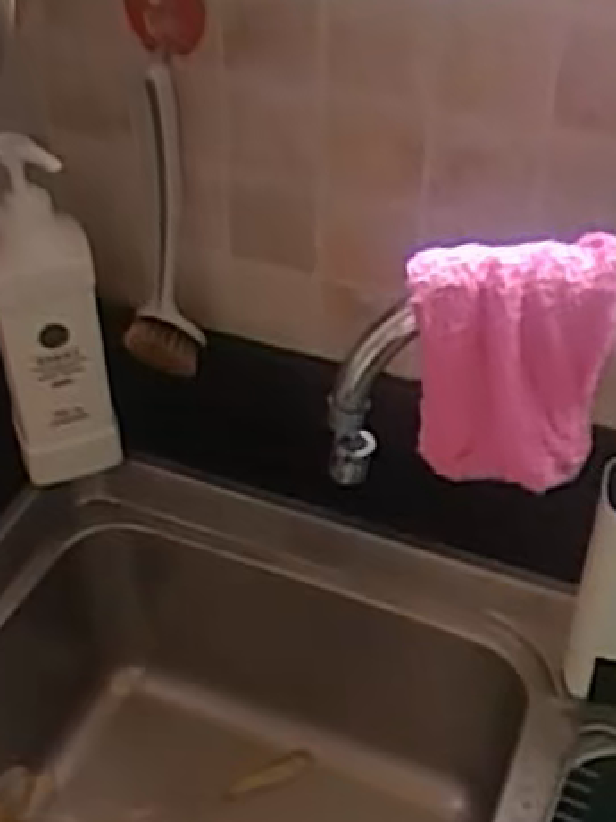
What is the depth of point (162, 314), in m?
0.86
